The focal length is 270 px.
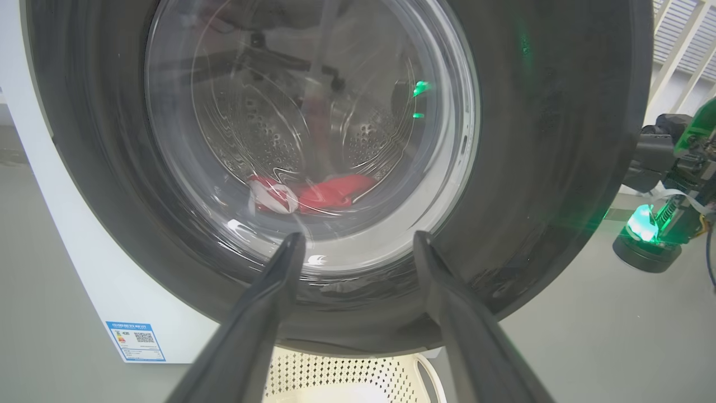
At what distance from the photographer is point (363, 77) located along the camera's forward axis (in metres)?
0.33

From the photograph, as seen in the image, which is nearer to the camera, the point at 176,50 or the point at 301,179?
the point at 176,50

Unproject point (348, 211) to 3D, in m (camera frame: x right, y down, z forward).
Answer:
(-0.016, -0.008, 0.414)

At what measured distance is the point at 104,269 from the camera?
0.36 m

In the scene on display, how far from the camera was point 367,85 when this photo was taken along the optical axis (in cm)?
33.5

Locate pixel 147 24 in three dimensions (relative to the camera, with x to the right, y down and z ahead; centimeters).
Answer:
(-19.8, -18.1, 24.2)

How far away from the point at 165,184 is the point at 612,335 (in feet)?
3.67

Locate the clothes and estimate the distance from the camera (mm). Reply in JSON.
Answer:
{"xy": [333, 192], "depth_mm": 418}

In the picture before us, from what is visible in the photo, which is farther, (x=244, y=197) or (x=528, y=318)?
(x=528, y=318)

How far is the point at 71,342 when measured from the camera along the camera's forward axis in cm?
50.9

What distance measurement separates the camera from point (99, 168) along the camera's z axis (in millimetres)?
266

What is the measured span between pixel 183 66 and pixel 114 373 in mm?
559

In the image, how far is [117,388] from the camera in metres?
0.46

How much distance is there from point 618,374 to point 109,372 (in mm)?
1125

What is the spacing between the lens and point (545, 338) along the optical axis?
71.4 cm

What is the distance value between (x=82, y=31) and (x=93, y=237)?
24.7 centimetres

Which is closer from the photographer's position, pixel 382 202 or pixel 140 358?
pixel 382 202

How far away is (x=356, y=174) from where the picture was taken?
41.0 centimetres
